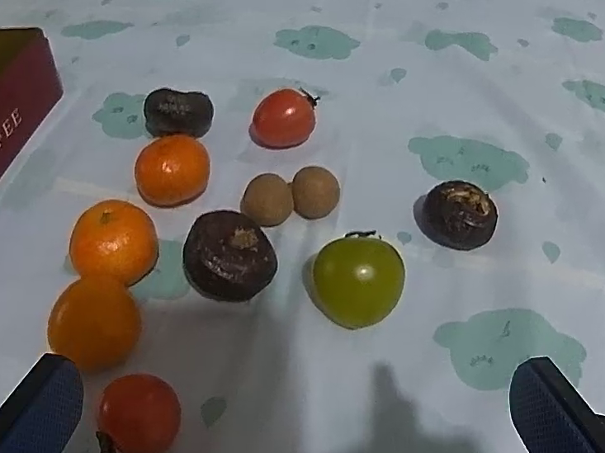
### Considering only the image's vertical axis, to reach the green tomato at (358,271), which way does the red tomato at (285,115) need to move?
down

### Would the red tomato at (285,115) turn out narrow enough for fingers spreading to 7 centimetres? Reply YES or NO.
YES

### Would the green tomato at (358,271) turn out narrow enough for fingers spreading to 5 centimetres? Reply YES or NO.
YES

